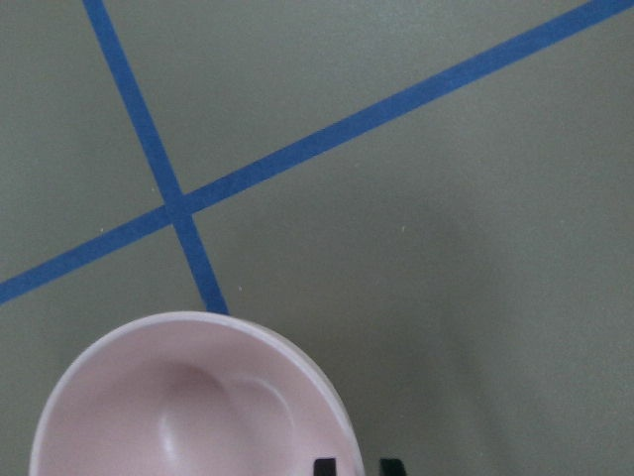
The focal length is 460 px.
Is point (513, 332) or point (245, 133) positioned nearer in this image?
point (513, 332)

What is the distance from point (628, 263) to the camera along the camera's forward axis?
19.1cm

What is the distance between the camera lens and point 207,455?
204mm

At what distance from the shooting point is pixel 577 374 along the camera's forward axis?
192 millimetres

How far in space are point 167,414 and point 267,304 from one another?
0.065 metres

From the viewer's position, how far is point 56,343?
0.741 feet

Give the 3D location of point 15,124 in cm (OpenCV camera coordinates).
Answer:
(-15.6, -5.8, 23.6)

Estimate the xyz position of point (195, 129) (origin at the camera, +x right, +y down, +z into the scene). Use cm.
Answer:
(-5.8, -5.1, 22.0)

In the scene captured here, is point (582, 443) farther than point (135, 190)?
No

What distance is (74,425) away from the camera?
0.593 ft

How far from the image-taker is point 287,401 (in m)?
0.199

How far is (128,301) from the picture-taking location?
221 mm

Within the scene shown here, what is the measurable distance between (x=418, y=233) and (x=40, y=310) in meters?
0.189

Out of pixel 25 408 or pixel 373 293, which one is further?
pixel 25 408

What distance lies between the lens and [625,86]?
192mm

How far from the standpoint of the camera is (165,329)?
184 mm

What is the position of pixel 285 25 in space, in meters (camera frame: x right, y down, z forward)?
(-0.015, -0.100, 0.216)

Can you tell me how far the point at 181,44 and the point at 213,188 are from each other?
2.89 inches

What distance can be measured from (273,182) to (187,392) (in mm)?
102

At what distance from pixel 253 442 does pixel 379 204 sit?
0.120 metres

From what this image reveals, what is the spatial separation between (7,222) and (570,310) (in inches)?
10.69
